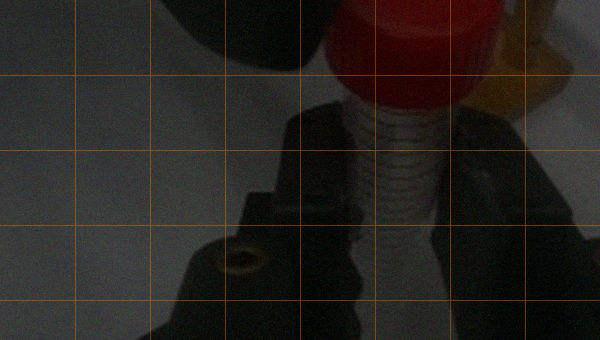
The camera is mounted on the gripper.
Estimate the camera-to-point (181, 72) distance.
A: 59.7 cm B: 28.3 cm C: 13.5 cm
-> B
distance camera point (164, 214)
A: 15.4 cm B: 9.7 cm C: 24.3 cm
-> C
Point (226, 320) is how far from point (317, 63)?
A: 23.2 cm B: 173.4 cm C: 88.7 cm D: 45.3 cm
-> A
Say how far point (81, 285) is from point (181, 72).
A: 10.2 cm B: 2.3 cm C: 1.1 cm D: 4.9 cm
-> A
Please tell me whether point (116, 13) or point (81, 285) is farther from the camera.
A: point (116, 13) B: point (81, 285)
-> A
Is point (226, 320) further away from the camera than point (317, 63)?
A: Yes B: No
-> B
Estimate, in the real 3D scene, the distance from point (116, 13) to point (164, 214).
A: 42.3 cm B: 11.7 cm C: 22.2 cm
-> B
